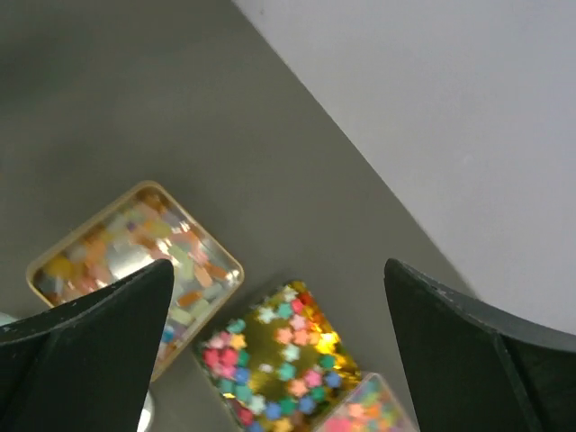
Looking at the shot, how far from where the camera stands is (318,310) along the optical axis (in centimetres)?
51.8

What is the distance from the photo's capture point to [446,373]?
91 millimetres

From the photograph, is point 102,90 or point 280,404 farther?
point 102,90

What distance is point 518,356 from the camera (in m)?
0.064

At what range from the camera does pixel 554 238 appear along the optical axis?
52.0cm

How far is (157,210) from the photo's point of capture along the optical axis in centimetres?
49.5

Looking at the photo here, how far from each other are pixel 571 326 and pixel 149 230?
69.3 cm

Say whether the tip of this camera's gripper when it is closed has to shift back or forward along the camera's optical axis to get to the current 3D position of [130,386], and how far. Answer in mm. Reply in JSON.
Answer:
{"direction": "back", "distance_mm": 44}

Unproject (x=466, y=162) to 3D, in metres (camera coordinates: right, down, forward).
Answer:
(0.281, -0.089, 0.550)

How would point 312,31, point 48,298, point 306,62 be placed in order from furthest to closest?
point 306,62 → point 312,31 → point 48,298

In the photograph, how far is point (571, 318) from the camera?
0.576 metres

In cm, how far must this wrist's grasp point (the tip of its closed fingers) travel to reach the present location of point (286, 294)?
37.5

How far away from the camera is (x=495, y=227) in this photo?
0.579m

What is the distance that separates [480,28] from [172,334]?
551 millimetres

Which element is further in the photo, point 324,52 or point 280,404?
point 324,52

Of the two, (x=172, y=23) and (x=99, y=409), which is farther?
(x=172, y=23)

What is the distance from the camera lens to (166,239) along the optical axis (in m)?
0.490

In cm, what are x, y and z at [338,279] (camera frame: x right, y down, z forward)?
(8.4, 10.0, 58.2)

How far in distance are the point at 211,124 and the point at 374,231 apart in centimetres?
34.1

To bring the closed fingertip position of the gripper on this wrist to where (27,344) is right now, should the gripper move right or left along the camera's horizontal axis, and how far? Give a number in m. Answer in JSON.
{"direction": "left", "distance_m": 0.045}

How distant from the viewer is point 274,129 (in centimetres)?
63.0

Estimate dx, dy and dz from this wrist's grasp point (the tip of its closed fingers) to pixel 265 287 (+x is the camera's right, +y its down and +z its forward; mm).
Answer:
(-30, 83, 384)

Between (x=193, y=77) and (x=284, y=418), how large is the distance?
1.805ft

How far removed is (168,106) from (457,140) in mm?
459

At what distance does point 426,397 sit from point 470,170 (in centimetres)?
53.0

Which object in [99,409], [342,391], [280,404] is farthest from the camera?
[342,391]

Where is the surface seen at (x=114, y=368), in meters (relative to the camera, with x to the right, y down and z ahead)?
(-0.047, 0.041, 0.095)
